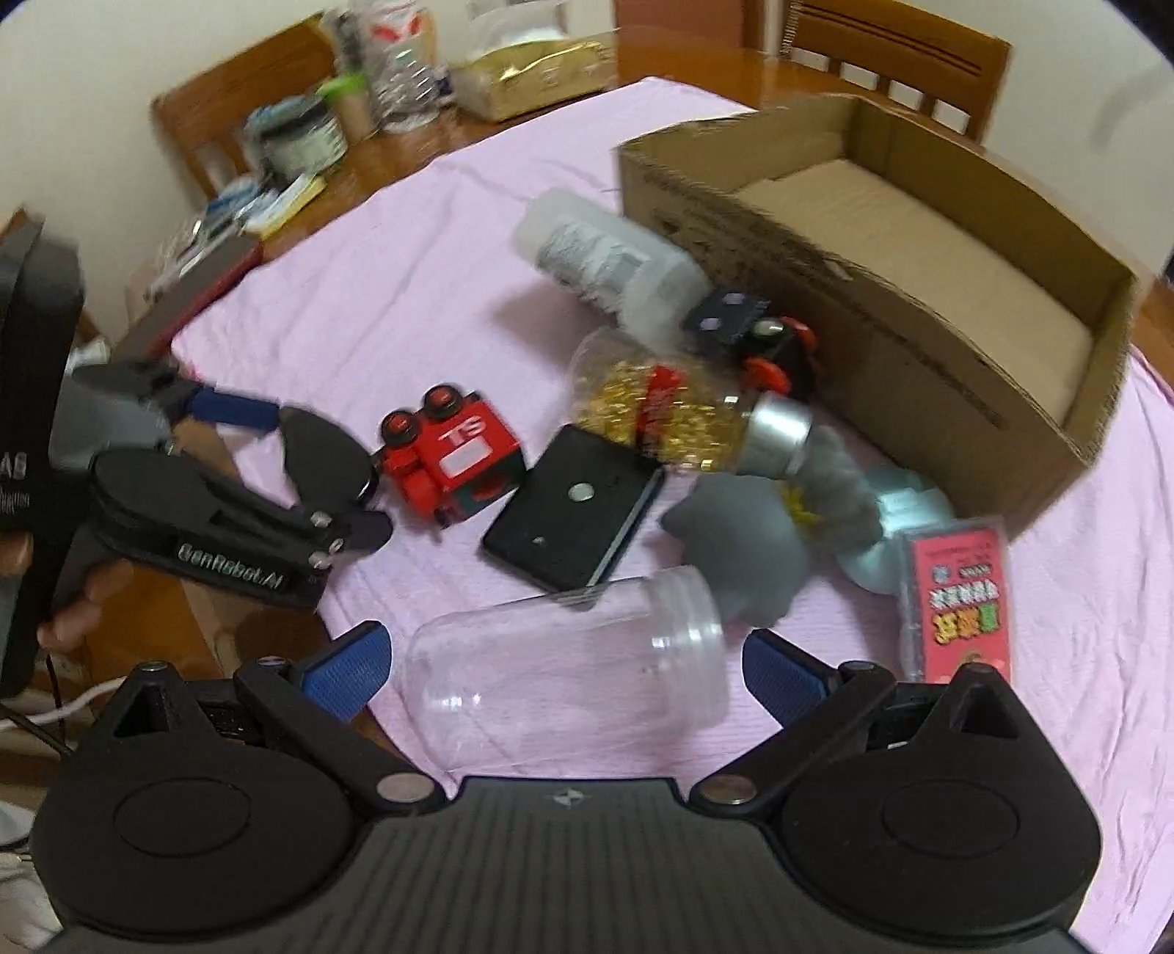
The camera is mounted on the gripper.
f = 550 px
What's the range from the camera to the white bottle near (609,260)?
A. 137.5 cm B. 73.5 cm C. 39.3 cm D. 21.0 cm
D
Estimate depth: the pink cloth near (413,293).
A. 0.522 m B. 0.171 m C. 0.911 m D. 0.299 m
D
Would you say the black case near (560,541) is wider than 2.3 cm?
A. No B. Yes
B
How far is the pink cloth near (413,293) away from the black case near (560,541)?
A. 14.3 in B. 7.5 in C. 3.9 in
B
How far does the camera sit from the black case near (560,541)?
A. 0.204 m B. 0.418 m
A
